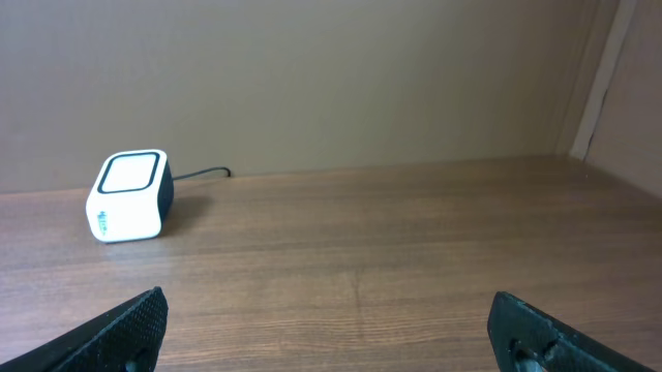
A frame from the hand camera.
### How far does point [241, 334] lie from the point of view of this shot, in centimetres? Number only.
30.5

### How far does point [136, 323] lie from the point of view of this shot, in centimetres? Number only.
8.0

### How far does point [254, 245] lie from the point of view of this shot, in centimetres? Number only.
42.8

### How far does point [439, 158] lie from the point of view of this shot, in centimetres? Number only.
64.4

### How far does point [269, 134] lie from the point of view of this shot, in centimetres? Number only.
59.7

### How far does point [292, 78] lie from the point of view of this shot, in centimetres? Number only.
55.7

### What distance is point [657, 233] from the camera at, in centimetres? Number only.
42.1

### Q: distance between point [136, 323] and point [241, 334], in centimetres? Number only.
24.9

